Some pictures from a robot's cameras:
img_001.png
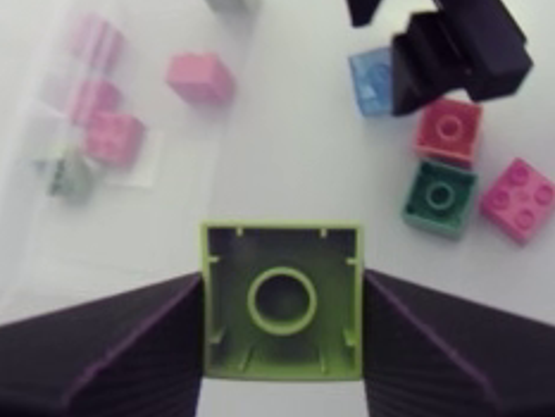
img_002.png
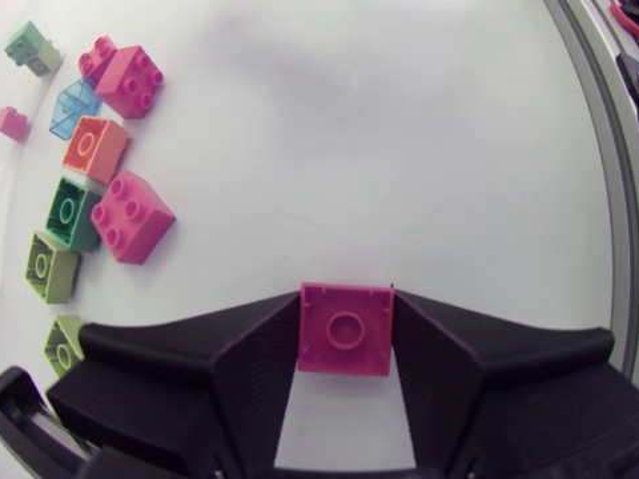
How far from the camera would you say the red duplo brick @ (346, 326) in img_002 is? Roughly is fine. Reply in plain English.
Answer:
The red duplo brick @ (346, 326) in img_002 has a depth from the camera of 10 cm.
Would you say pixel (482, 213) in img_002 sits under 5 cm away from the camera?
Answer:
No
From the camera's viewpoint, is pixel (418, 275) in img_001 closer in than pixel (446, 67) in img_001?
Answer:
No
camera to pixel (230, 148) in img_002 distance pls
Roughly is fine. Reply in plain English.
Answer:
The depth of pixel (230, 148) in img_002 is 14 cm.
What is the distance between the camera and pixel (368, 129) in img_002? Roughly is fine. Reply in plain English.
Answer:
The estimated depth of pixel (368, 129) in img_002 from the camera is 13 cm.
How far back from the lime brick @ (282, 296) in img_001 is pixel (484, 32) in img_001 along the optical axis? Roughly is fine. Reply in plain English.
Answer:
Pixel (484, 32) in img_001 is farther from the camera than the lime brick @ (282, 296) in img_001 by 7 cm.
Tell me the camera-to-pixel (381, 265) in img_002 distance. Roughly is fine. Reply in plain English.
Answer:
Looking through the camera, pixel (381, 265) in img_002 is about 12 cm away.
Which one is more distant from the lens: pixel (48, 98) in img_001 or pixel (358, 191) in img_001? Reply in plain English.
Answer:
Of pixel (48, 98) in img_001 and pixel (358, 191) in img_001, the one with the larger depth is pixel (358, 191) in img_001.
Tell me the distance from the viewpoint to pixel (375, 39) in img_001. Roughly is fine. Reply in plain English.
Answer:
Along the camera's viewing axis, pixel (375, 39) in img_001 is 32 cm out.
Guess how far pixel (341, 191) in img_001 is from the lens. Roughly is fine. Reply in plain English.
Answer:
Along the camera's viewing axis, pixel (341, 191) in img_001 is 30 cm out.
